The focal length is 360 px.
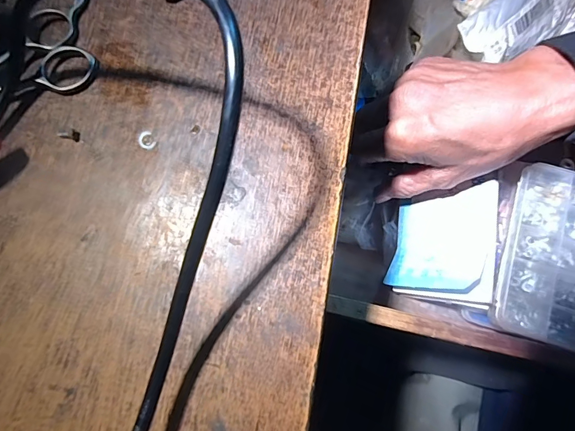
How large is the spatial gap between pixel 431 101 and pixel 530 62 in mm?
65

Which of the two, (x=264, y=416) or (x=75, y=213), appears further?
(x=75, y=213)

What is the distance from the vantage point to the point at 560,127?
22.5cm

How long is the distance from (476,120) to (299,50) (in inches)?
4.82

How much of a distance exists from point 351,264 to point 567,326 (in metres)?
0.160

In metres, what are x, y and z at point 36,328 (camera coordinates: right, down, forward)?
(-0.113, 0.051, 0.160)

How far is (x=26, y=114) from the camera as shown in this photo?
18.6 centimetres

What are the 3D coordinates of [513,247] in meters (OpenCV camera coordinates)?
(0.164, 0.024, 0.264)

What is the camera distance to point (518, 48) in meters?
0.300

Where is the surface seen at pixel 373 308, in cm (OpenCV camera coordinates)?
(5.7, 6.2, 23.9)

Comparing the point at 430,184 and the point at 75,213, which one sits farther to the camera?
the point at 430,184

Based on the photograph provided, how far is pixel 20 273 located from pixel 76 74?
10.4 cm

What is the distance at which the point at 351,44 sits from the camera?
18.9 cm

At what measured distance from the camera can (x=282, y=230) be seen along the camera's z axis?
0.555 feet

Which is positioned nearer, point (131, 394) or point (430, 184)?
point (131, 394)

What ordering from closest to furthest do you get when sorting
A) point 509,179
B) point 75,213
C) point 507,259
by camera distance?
point 75,213 → point 507,259 → point 509,179

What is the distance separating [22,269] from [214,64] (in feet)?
0.446

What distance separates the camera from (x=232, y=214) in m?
0.172

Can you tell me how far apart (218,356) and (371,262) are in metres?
0.194

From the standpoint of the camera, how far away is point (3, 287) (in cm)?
16.5

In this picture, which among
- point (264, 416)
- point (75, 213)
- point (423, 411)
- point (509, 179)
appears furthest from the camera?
point (423, 411)

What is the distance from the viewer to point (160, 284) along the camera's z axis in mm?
165

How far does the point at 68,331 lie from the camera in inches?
6.32
